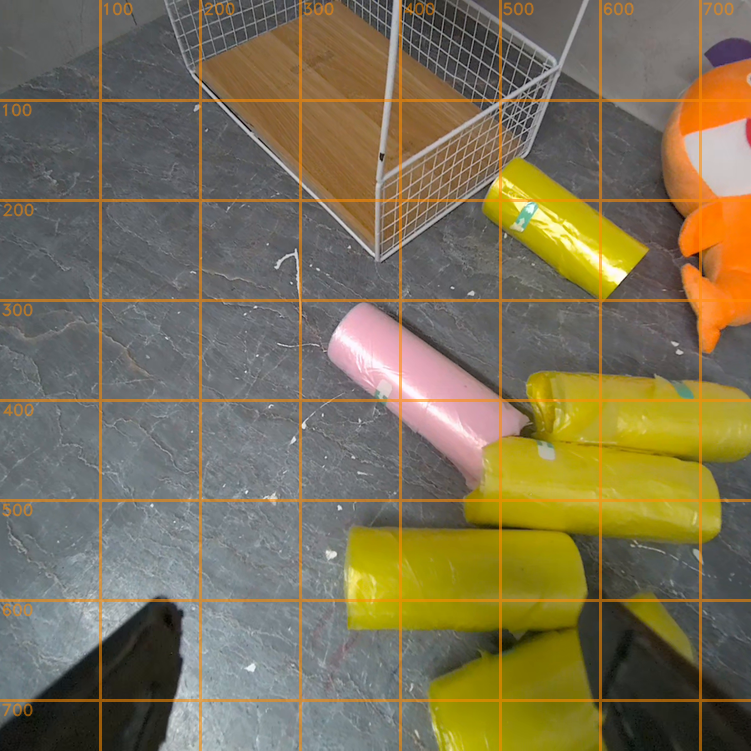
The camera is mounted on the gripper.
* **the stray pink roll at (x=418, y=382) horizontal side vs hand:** Right.
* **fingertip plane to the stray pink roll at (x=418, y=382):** 18.1 cm.
